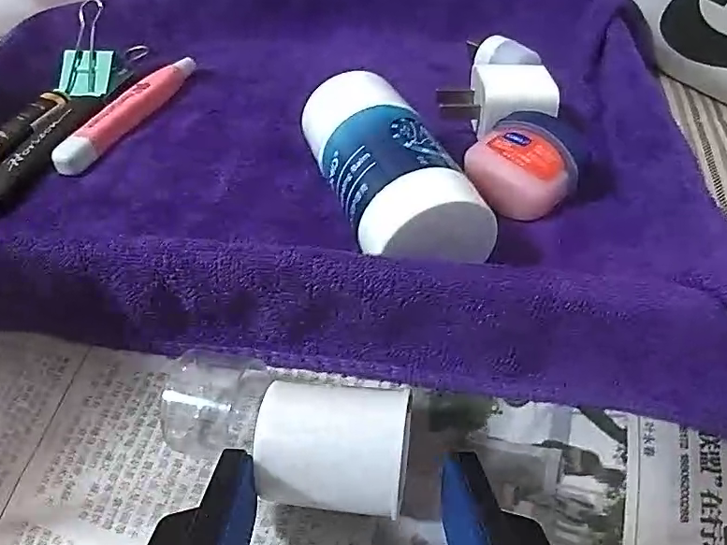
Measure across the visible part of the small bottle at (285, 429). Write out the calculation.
Physical size ≈ 2.8 cm
Edges: (271, 502), (295, 379)
Size in the image = √((295 - 271)² + (502 - 379)²) = 125 px
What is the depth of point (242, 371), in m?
0.141
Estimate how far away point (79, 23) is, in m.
0.282
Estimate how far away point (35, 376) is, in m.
0.162
